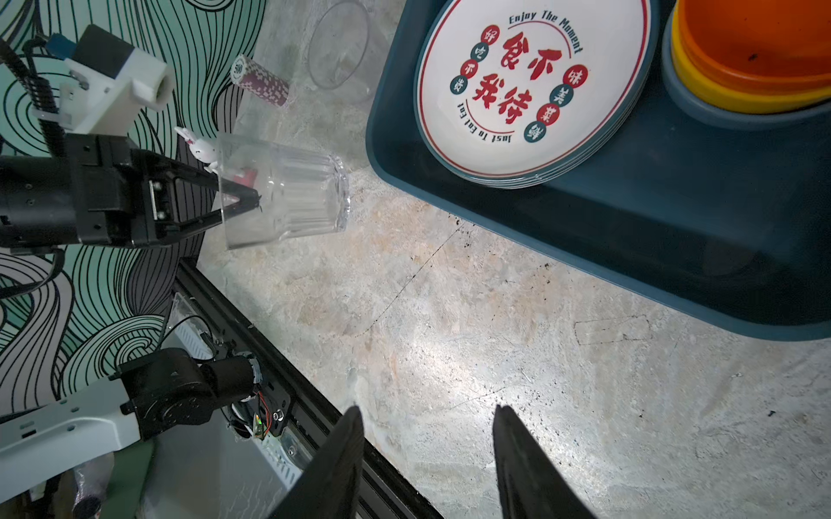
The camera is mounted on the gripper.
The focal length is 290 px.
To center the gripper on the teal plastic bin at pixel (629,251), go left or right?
right
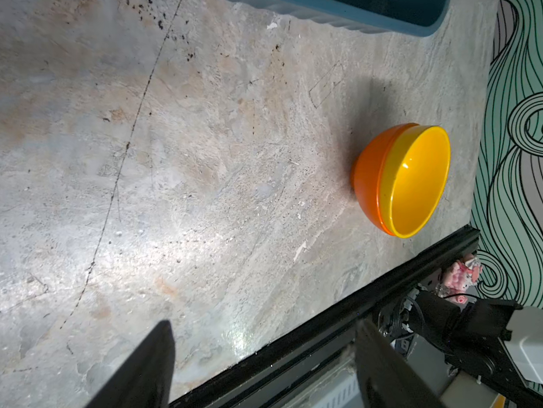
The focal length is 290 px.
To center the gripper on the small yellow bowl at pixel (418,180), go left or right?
right
